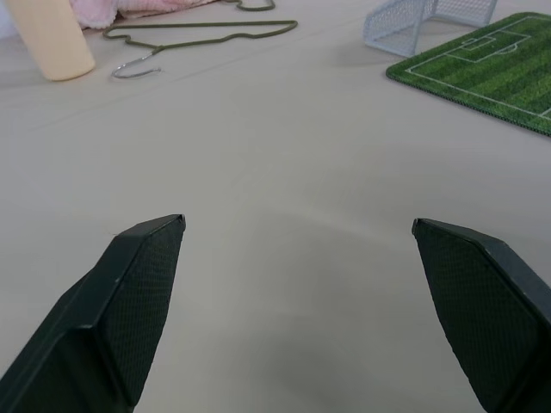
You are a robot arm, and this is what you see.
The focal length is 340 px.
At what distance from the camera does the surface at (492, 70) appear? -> 26.2 cm from the camera.
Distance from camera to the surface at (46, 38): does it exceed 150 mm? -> Yes
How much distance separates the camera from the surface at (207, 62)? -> That's 35.9 cm.
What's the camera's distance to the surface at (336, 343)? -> The camera is 11.2 cm from the surface at (336, 343).
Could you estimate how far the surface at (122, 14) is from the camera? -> I'd say 52.7 cm.
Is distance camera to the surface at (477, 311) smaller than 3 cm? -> No
